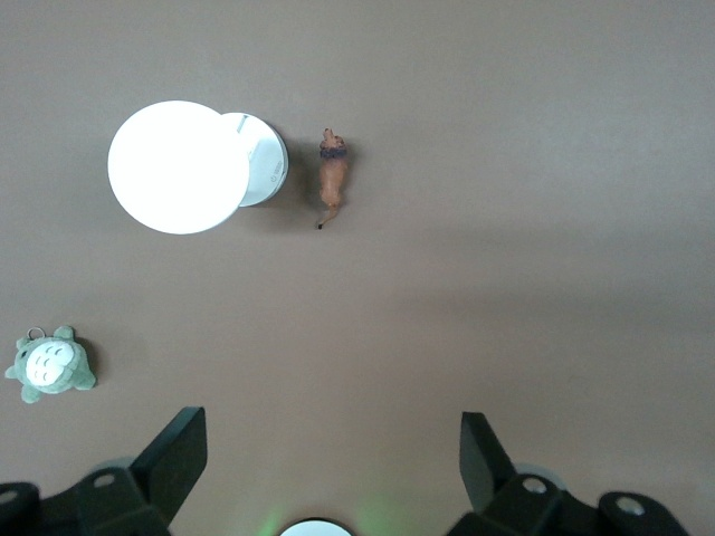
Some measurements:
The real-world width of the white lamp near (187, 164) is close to 111 millimetres.
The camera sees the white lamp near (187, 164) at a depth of 370 millimetres.
